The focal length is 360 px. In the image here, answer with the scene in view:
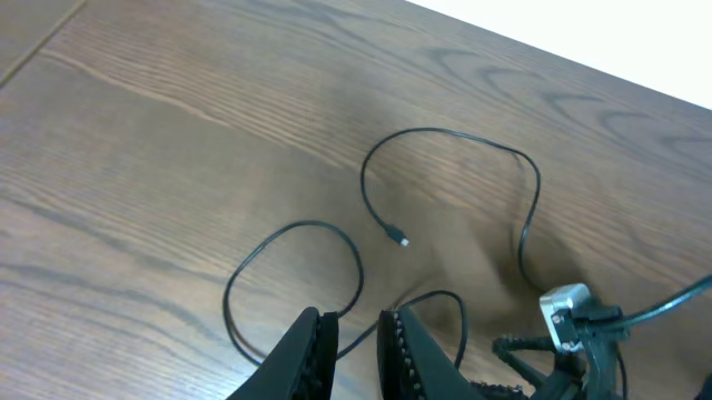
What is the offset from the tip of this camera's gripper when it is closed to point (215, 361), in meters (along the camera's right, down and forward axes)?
(-0.150, 0.136, 0.283)

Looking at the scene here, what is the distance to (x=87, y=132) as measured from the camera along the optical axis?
1.493ft

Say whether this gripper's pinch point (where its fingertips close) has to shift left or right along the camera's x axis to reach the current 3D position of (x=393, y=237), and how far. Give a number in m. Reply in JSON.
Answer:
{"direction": "right", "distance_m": 0.044}

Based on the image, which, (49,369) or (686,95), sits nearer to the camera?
(49,369)

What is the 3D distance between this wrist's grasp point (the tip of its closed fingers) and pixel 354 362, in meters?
0.332

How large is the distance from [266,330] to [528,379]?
270 millimetres

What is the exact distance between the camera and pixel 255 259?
42.3cm

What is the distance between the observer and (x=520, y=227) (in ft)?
1.579

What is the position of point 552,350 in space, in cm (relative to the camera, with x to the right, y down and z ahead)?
(17.4, 13.5, 32.1)

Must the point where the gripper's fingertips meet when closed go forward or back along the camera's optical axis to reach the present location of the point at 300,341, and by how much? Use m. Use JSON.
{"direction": "back", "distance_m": 0.022}

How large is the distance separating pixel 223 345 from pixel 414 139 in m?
0.353

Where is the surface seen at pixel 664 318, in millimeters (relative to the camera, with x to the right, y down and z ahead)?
(391, 151, 457)

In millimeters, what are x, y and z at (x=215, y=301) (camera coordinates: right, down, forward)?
(-159, 113, 400)

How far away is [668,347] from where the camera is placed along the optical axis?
0.443 meters

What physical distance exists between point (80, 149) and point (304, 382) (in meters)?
0.513

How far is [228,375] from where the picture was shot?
1.230 ft

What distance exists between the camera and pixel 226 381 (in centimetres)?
37.3

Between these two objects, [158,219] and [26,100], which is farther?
[26,100]

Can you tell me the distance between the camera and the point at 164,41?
0.523 metres

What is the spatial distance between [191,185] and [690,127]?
0.769 meters

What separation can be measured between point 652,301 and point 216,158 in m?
0.594

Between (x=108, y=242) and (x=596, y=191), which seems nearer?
(x=108, y=242)

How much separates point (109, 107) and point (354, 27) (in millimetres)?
373

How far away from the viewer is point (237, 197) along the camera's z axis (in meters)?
0.448

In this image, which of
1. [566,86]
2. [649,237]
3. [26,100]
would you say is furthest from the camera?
[566,86]

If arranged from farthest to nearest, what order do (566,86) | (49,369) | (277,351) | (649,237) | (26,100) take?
1. (566,86)
2. (649,237)
3. (26,100)
4. (49,369)
5. (277,351)

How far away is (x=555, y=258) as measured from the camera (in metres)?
0.470
